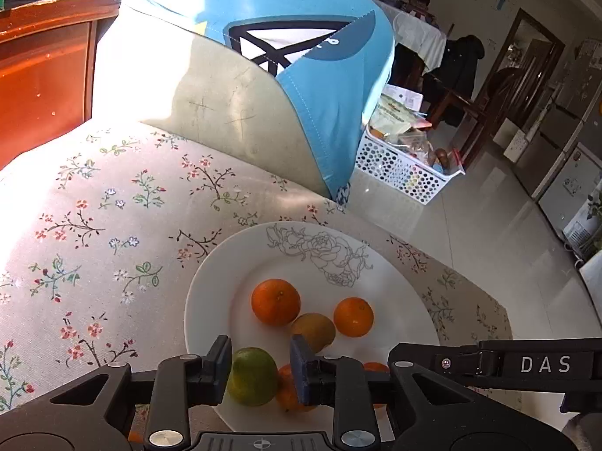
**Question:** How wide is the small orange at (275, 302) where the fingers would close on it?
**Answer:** Approximately 3.3 centimeters

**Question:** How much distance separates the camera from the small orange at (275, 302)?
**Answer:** Approximately 20.9 centimeters

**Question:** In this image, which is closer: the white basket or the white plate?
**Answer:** The white plate

